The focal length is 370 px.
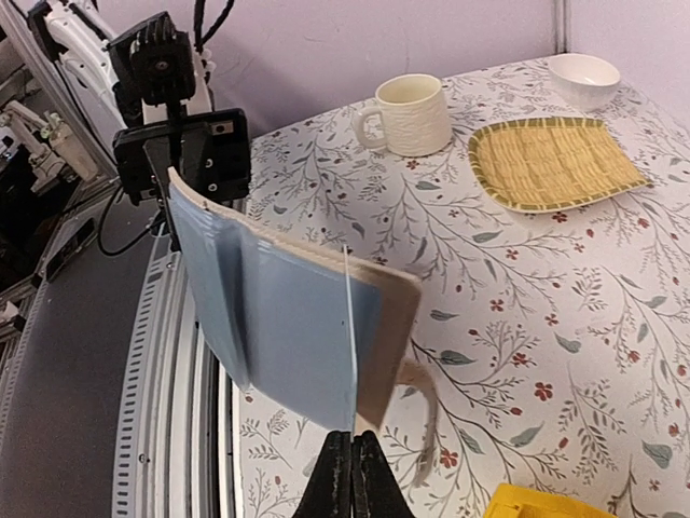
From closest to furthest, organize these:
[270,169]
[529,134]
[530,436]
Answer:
[530,436] → [529,134] → [270,169]

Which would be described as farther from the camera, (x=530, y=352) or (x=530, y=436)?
(x=530, y=352)

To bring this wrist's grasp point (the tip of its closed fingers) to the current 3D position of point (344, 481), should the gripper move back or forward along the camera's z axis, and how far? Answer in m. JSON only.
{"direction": "back", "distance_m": 0.024}

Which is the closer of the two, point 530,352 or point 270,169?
point 530,352

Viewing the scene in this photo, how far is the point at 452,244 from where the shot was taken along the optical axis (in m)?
0.382

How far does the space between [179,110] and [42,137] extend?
1.197m

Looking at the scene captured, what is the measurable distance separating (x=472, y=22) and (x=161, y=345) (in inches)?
30.19

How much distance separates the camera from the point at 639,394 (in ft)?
0.741

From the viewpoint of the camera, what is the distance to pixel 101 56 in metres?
0.302

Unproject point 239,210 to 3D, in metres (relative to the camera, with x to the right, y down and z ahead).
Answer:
(-0.159, -0.068, 0.528)

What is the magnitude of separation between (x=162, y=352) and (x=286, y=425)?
196 millimetres

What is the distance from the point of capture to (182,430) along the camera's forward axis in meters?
0.329

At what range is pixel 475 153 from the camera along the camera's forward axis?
414 millimetres

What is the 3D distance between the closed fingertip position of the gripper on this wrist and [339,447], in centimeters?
1.4

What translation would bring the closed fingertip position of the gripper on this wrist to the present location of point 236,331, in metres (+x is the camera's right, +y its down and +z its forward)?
(-0.054, -0.016, 0.076)

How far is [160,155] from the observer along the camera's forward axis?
0.209 m

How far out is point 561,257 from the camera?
0.331 meters

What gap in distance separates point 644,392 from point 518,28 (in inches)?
27.62

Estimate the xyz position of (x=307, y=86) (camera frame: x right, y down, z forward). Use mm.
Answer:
(-76, -333, 667)

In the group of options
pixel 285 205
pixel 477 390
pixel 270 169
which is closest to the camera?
pixel 477 390

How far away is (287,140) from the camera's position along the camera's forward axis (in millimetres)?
619

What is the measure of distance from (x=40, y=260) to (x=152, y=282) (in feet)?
1.661

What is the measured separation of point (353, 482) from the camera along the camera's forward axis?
6.9 centimetres

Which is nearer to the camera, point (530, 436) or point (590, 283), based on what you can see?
point (530, 436)

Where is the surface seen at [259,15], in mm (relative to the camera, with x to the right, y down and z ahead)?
(-156, -431, 548)

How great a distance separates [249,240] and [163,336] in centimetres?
35.0

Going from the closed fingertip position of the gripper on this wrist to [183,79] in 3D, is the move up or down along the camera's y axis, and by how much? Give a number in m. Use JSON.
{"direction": "up", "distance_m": 0.160}
